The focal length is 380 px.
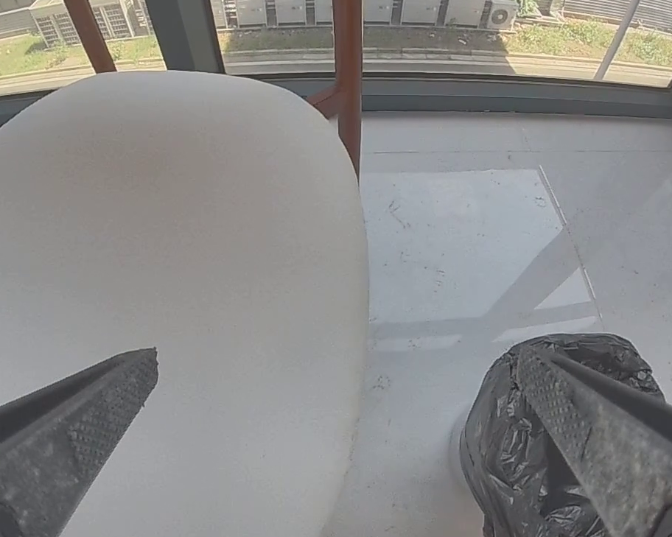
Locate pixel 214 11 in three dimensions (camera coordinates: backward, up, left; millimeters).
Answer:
(-693, 554, 273)

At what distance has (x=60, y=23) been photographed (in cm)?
65.2

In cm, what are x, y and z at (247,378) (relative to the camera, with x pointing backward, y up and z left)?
(-20.2, -5.9, 4.5)

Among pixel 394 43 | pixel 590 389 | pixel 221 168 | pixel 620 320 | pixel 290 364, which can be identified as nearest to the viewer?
pixel 590 389

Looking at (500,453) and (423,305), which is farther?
(423,305)

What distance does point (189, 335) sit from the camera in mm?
209

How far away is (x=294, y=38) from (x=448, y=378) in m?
0.769

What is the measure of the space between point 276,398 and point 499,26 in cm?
93.5

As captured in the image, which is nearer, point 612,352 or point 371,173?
point 612,352

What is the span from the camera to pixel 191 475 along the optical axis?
179mm

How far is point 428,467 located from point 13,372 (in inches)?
21.71

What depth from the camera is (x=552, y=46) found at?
2.622 feet

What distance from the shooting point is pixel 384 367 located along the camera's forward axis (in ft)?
2.075

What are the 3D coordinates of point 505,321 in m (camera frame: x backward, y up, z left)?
(-0.666, -0.103, -0.298)

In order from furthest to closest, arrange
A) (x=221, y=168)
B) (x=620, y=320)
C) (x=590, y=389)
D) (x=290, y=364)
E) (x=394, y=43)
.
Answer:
1. (x=394, y=43)
2. (x=620, y=320)
3. (x=221, y=168)
4. (x=290, y=364)
5. (x=590, y=389)

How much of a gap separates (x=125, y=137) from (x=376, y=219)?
54.3 centimetres

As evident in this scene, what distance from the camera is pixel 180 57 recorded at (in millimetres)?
627

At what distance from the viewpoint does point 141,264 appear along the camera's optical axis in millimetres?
225

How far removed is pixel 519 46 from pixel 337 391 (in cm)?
96.6

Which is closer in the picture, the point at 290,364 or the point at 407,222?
the point at 290,364

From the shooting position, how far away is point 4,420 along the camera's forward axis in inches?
2.22

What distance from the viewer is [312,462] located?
0.617 ft

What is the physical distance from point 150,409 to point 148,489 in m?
0.041
